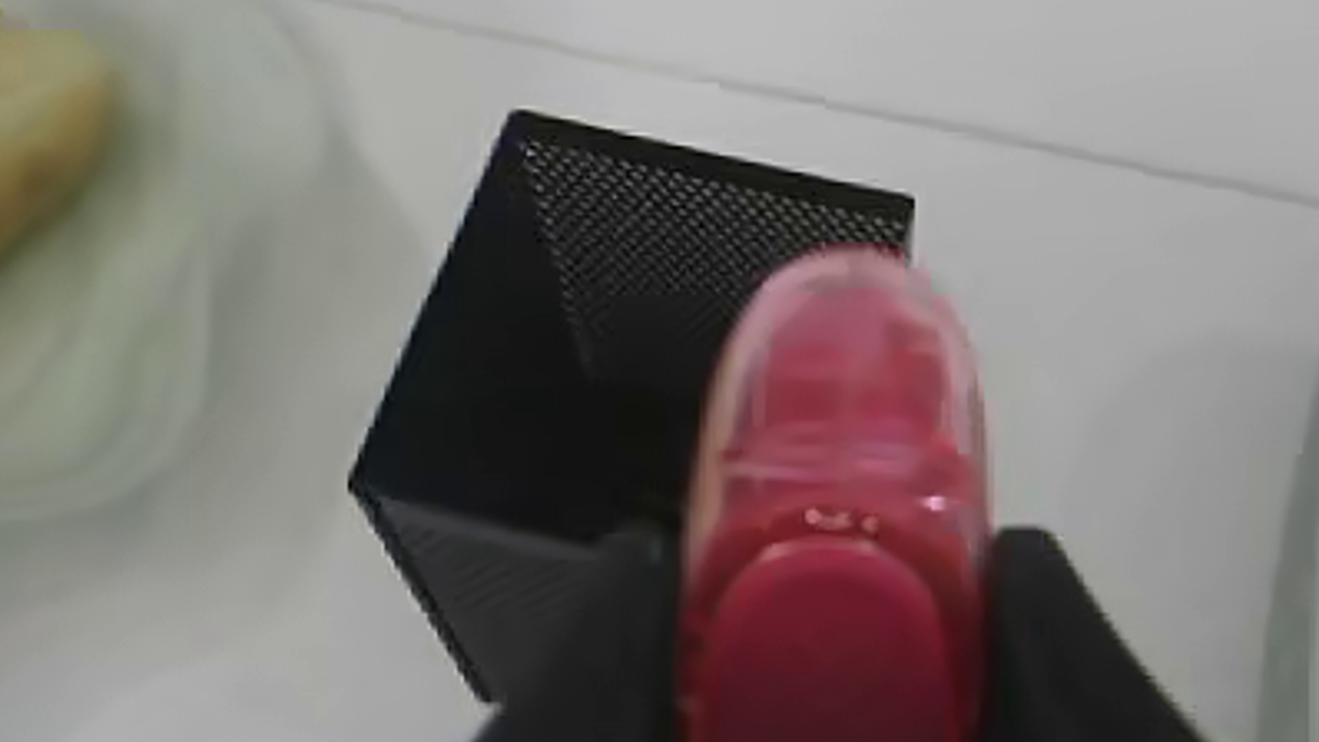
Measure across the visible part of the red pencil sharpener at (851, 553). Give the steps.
True span: about 1.9 cm
Edge pixels: (683, 542), (981, 562)
Span in pixels = sqrt((981 - 683)^2 + (562 - 542)^2) = 299 px
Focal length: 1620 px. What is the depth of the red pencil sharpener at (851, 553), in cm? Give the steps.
Depth = focal length * true span / span in pixels = 1620 * 1.9 / 299 = 10.3 cm
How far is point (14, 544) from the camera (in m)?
0.347
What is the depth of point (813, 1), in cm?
42.7
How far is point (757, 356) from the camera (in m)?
0.118
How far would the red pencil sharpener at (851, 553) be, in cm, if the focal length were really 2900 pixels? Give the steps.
Depth = focal length * true span / span in pixels = 2900 * 1.9 / 299 = 18.4 cm
